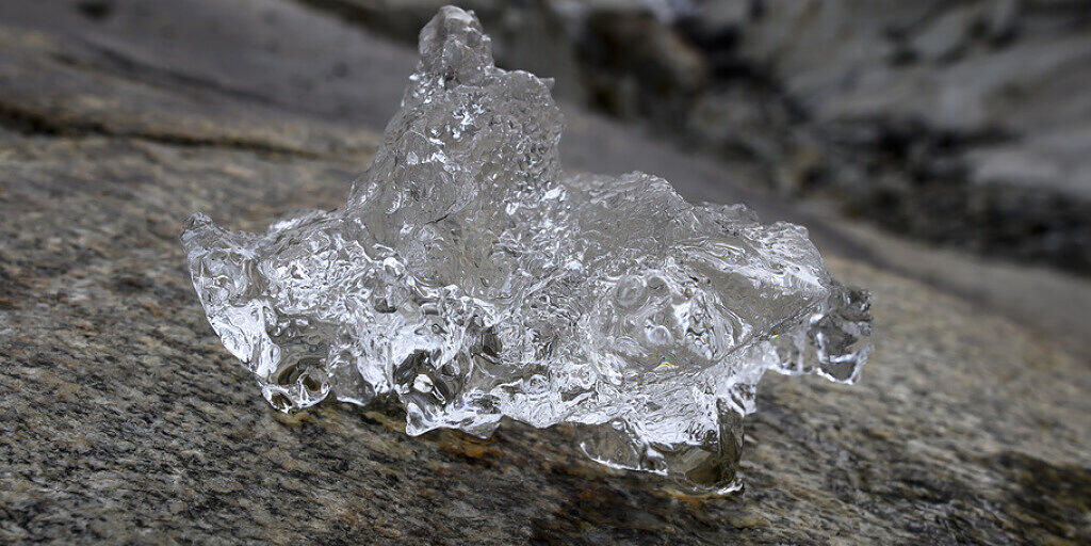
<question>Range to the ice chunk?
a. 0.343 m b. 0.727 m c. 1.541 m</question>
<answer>a</answer>
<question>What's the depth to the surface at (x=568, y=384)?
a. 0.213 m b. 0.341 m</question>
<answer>b</answer>
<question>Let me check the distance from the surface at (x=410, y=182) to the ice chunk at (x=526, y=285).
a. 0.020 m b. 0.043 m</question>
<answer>b</answer>
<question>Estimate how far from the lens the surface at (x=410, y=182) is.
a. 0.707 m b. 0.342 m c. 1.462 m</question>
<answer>b</answer>
